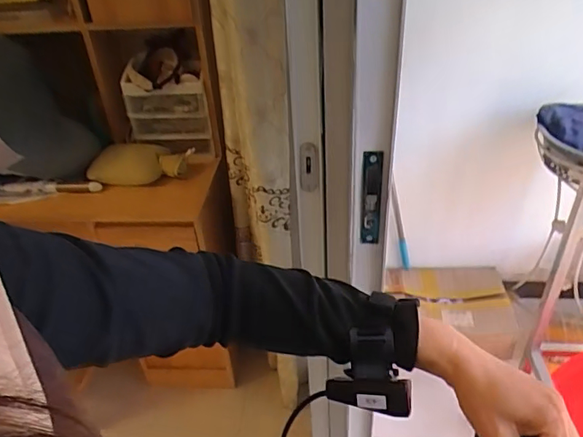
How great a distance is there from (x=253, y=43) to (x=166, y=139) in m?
0.486

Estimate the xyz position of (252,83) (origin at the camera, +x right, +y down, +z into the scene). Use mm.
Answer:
(-86, -296, 1066)

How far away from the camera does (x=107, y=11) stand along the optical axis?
4.412ft

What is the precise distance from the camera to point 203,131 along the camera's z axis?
4.359 ft

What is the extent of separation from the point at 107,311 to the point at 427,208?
1.474 metres

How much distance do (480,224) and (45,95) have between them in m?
1.318

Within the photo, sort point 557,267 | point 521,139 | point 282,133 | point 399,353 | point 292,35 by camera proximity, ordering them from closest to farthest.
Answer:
point 399,353 < point 292,35 < point 282,133 < point 557,267 < point 521,139

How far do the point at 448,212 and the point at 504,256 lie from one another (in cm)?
24.6

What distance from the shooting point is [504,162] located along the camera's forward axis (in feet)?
4.729

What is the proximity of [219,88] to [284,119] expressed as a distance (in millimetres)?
233

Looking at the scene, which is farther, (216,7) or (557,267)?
(557,267)

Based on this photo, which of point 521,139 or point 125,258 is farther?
point 521,139

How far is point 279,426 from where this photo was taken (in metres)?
1.431

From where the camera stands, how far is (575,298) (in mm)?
1863

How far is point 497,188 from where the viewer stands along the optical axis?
1486 mm

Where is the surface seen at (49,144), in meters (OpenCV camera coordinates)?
(-0.582, -0.178, 1.166)

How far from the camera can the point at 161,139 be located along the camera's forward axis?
1.348m

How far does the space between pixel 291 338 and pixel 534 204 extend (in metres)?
1.268

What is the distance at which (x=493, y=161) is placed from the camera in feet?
4.771

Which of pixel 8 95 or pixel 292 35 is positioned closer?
pixel 292 35

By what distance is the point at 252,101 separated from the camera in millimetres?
1050

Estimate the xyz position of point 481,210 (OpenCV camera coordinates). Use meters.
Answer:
(0.610, -0.027, 1.559)

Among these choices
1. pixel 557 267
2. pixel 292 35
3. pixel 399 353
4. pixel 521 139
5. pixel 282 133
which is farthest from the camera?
pixel 521 139
